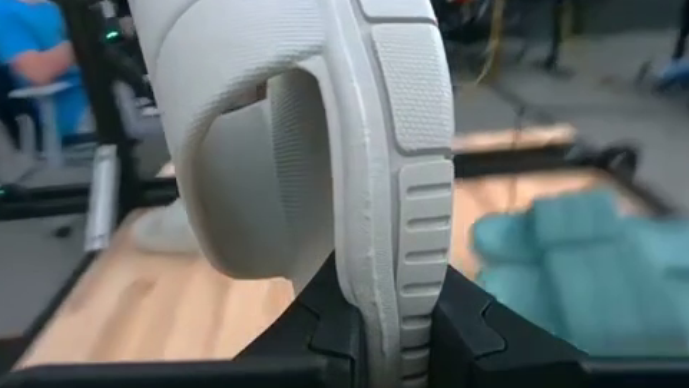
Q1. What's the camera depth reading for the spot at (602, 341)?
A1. Approx. 31.8 centimetres.

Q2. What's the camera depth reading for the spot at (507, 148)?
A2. Approx. 79.6 centimetres.

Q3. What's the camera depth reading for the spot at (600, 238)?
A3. Approx. 39.0 centimetres.

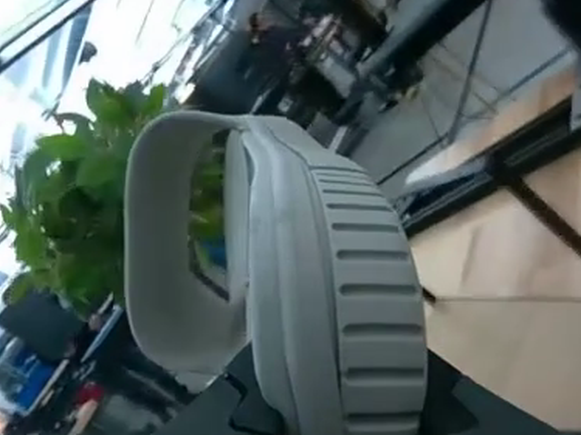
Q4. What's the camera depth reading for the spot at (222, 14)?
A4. Approx. 419.5 centimetres.

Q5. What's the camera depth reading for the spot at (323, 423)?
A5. Approx. 6.7 centimetres.

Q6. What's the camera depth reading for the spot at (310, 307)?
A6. Approx. 7.3 centimetres.

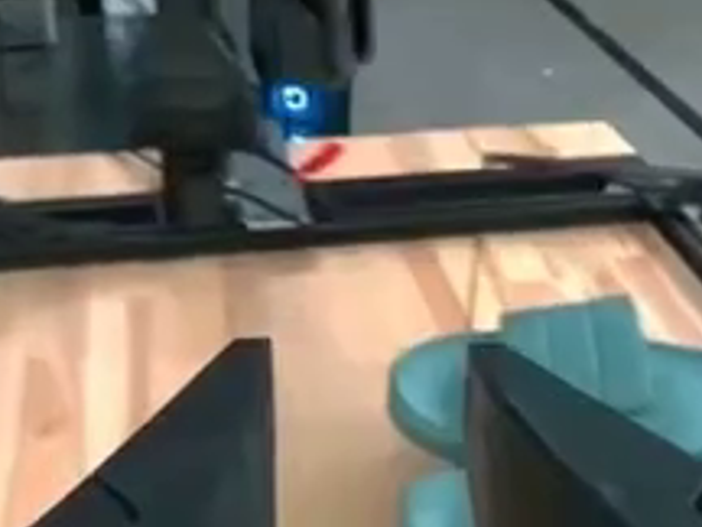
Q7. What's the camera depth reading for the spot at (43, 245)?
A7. Approx. 78.9 centimetres.

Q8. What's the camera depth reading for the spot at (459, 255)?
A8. Approx. 83.2 centimetres.

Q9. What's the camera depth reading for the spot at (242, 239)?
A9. Approx. 81.8 centimetres.

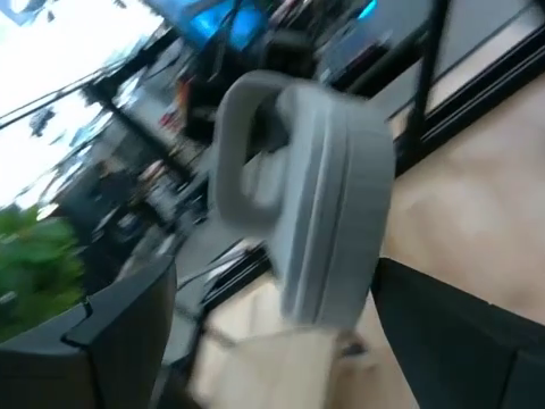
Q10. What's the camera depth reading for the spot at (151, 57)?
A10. Approx. 101.1 centimetres.

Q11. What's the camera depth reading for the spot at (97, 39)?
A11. Approx. 353.7 centimetres.

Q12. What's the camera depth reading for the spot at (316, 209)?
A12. Approx. 10.4 centimetres.

